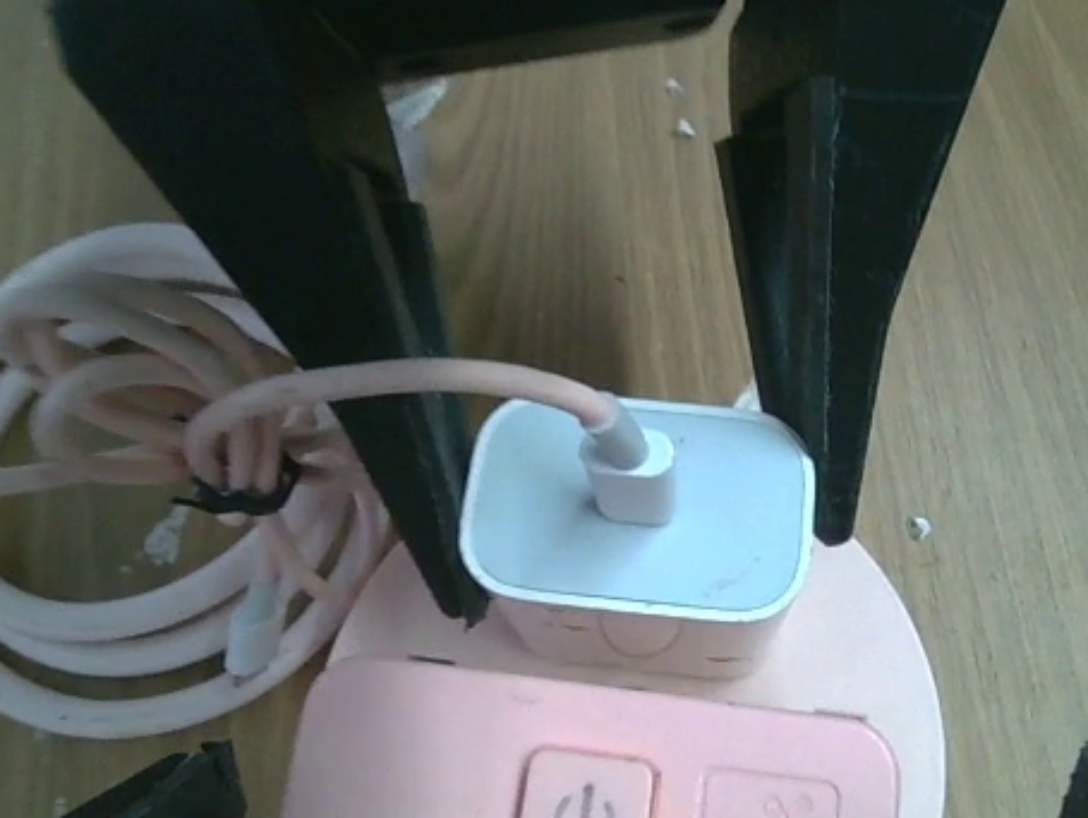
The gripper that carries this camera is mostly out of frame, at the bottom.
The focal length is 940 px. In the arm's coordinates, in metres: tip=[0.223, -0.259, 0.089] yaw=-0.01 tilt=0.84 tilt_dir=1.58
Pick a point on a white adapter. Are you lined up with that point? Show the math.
White adapter: at (686, 593)
Where the gripper would land if lowered straight down: (646, 807)
Offset right in the picture: about 0.005 m
Offset up in the picture: about 0.024 m
Picture right, in the arm's axes = (cos(yaw), sin(yaw)) = (cos(-0.01), sin(-0.01)) = (1.000, -0.010)
Picture up, in the arm's axes = (-sin(yaw), cos(yaw)) = (0.010, 1.000)
Move = offset right * picture right + offset up * picture up = 0.005 * (1.000, -0.010) + 0.024 * (0.010, 1.000) = (0.005, 0.024) m
New position = tip + move = (0.223, -0.259) + (0.005, 0.024) = (0.228, -0.235) m
Length of the move = sqrt(0.005^2 + 0.024^2) = 0.025 m
Lined up (within 0.02 m)? 0.025 >= 0.02, so no
